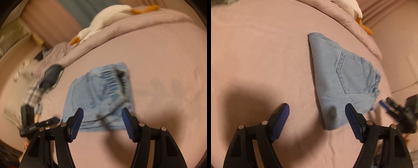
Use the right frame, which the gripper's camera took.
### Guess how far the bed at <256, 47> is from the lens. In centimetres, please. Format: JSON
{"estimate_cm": 10.8}

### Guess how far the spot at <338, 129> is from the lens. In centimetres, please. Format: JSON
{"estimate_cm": 13.7}

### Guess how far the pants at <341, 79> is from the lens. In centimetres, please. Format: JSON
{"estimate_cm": 16.5}

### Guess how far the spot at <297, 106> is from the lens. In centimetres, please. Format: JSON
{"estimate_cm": 11.4}

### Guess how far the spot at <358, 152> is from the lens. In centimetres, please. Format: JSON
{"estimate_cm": 14.1}

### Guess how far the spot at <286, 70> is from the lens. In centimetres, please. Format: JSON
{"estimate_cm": 12.5}

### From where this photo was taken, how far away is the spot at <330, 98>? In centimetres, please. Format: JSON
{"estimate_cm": 13.9}

